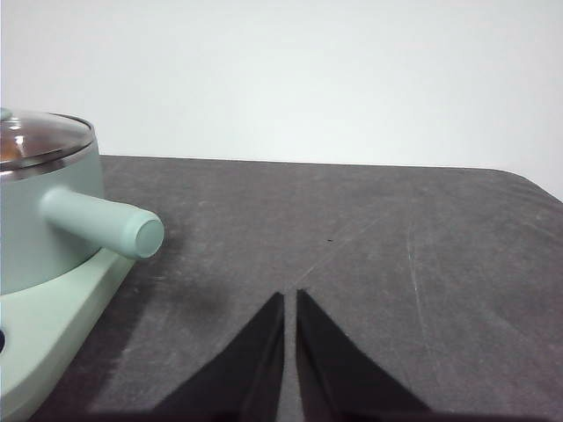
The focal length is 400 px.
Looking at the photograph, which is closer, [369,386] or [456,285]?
[369,386]

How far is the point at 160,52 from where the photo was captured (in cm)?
65.9

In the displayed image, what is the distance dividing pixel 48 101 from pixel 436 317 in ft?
2.310

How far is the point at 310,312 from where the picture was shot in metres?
0.104

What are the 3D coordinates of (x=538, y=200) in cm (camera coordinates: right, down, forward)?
(39.2, -1.5, 62.4)

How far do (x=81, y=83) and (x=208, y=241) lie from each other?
42.4 centimetres

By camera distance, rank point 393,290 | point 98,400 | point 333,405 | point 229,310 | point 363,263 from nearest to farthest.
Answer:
point 333,405 < point 98,400 < point 229,310 < point 393,290 < point 363,263

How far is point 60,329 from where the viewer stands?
0.810 ft

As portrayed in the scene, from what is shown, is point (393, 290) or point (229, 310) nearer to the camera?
point (229, 310)

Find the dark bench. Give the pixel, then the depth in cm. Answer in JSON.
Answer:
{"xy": [396, 263], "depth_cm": 43.6}

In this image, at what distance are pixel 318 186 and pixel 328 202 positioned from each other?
6.4cm

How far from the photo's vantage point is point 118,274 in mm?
324

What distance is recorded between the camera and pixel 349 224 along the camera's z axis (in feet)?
1.698

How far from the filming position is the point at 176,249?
44.2 centimetres

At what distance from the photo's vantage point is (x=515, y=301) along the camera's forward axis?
383 mm

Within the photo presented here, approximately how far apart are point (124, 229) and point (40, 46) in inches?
23.26

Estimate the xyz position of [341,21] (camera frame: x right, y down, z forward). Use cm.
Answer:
(8.5, -30.1, 63.7)

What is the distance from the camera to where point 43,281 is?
0.285 metres
